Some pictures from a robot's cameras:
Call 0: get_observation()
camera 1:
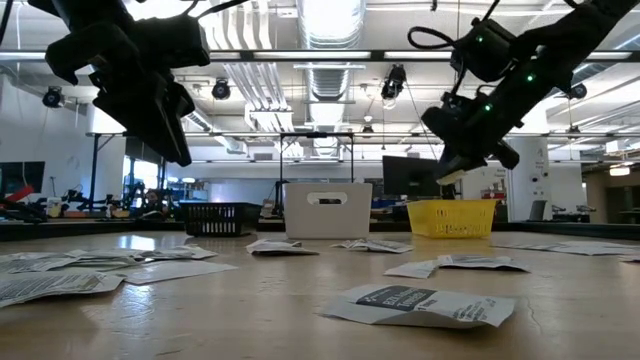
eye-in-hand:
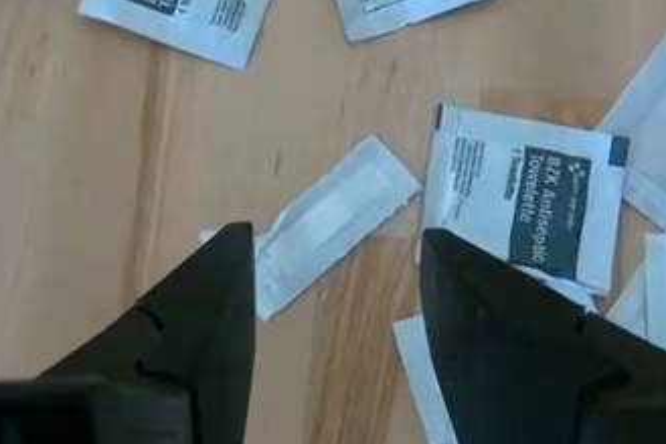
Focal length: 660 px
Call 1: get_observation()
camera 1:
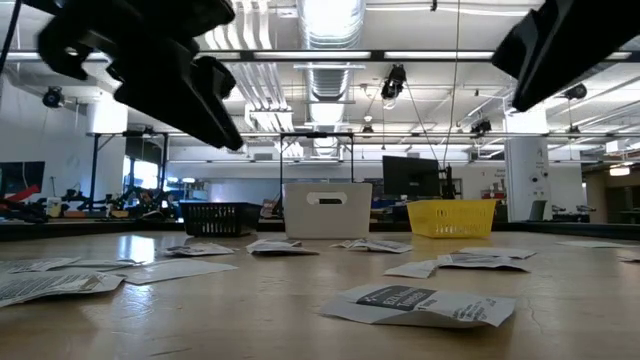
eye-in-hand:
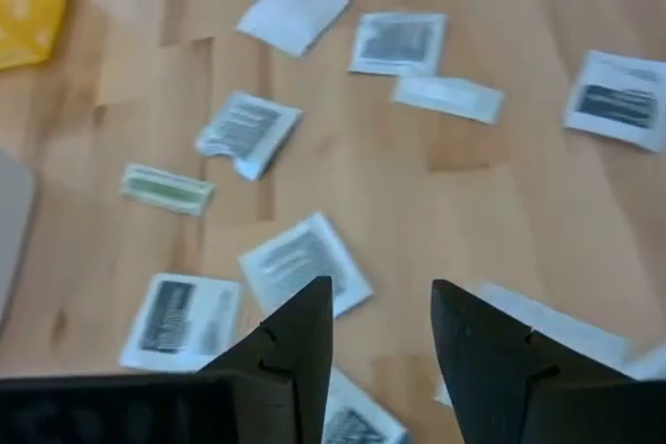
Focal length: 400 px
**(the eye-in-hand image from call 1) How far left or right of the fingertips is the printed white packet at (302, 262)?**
left: 1.4 inches

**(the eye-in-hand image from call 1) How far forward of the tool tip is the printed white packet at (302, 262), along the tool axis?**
3.7 inches

